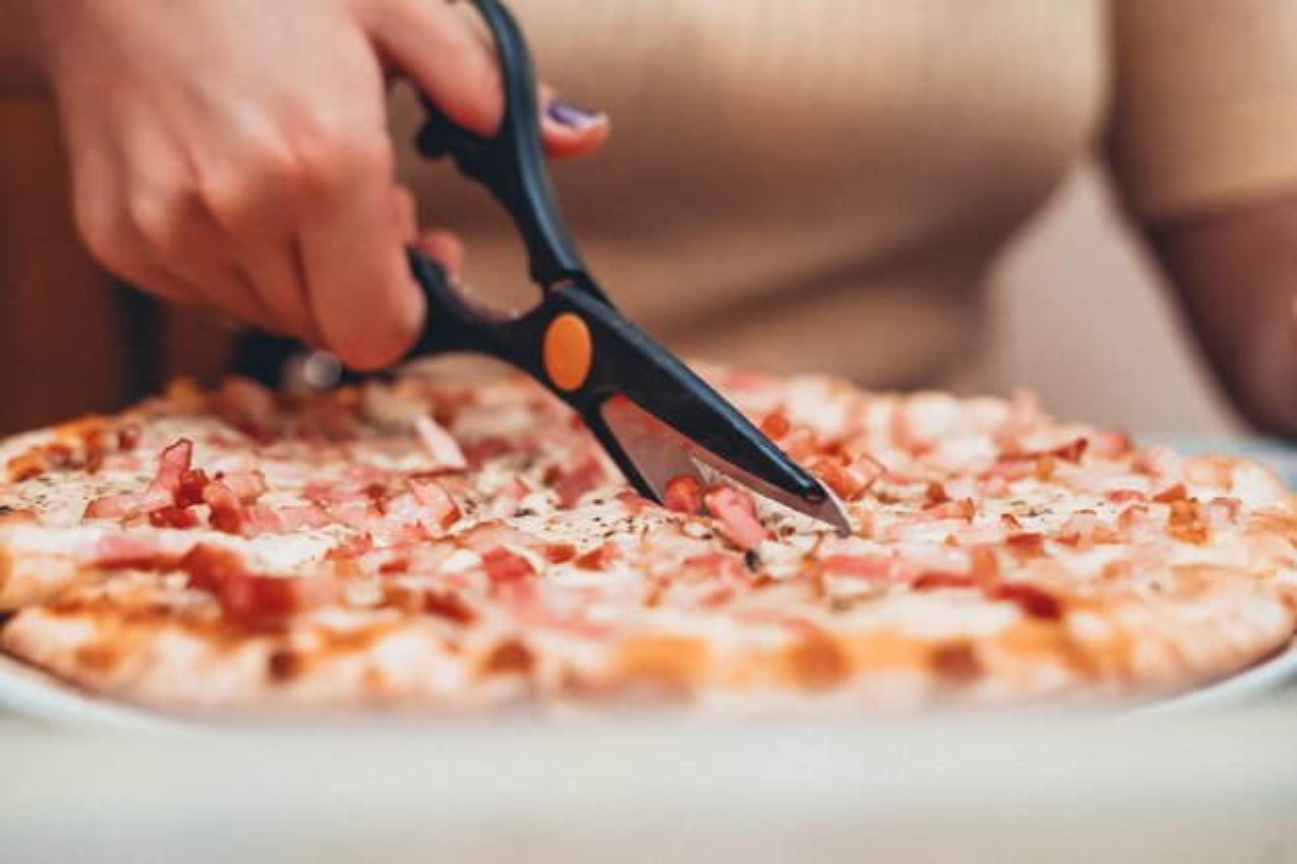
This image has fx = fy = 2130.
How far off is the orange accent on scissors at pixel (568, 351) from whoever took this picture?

Approx. 53.8 cm

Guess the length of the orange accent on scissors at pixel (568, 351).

Approx. 2.0 cm

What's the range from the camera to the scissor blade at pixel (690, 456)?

Approx. 50.5 cm

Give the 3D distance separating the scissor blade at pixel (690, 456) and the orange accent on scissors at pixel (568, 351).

Approx. 5.2 cm

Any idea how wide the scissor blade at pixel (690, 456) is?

Approx. 1.7 cm

